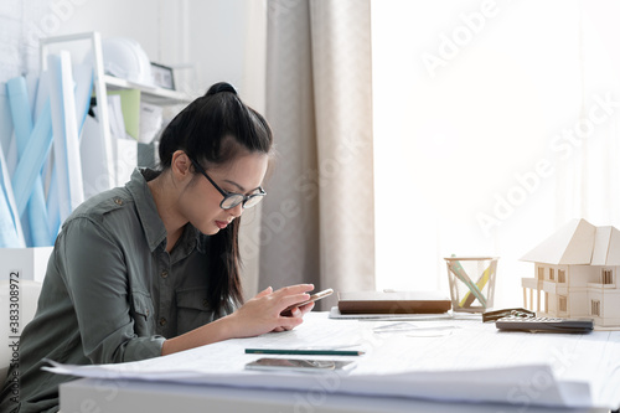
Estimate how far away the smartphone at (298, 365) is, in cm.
76.2
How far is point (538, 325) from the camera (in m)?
1.076
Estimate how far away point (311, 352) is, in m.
0.862
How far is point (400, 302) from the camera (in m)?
1.339
